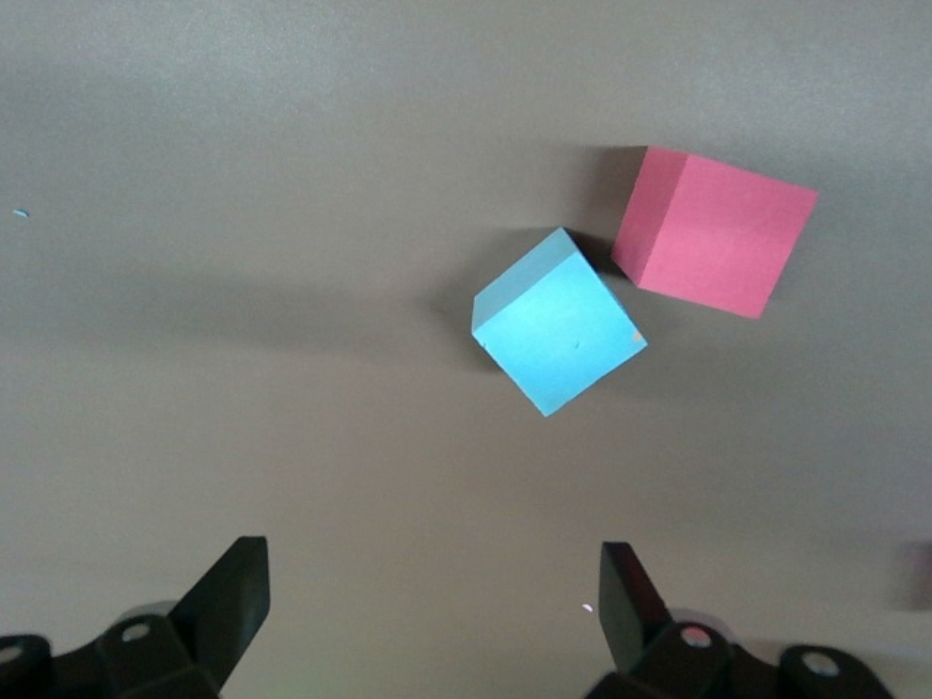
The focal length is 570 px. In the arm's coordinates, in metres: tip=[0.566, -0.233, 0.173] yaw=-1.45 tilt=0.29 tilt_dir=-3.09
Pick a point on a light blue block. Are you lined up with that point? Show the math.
Light blue block: at (561, 325)
Spot straight below the gripper: (458, 347)
Gap right in the image ≈ 0.050 m
Gap up in the image ≈ 0.033 m
Image right, in the arm's axes = (cos(yaw), sin(yaw)) = (cos(-1.45), sin(-1.45)) = (0.121, -0.993)
Image up, in the arm's axes = (-sin(yaw), cos(yaw)) = (0.993, 0.121)
Move = gap right × image right + gap up × image up = 0.050 × (0.121, -0.993) + 0.033 × (0.993, 0.121) = (0.039, -0.046) m
New position = tip + move = (0.566, -0.233) + (0.039, -0.046) = (0.605, -0.279) m
Length of the move = √(0.039² + (-0.046)²) = 0.060 m
Lined up (within 0.02 m)? 0.060 ≥ 0.02, so no
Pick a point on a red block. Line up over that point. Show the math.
Red block: at (714, 233)
Spot straight below the gripper: (458, 347)
Gap right in the image ≈ 0.114 m
Gap up in the image ≈ 0.076 m
Image right, in the arm's axes = (cos(yaw), sin(yaw)) = (cos(-1.45), sin(-1.45)) = (0.121, -0.993)
Image up, in the arm's axes = (-sin(yaw), cos(yaw)) = (0.993, 0.121)
Move = gap right × image right + gap up × image up = 0.114 × (0.121, -0.993) + 0.076 × (0.993, 0.121) = (0.089, -0.104) m
New position = tip + move = (0.566, -0.233) + (0.089, -0.104) = (0.655, -0.337) m
Length of the move = √(0.089² + (-0.104)²) = 0.137 m
Lined up before moving (within 0.02 m)? 0.137 ≥ 0.02, so no
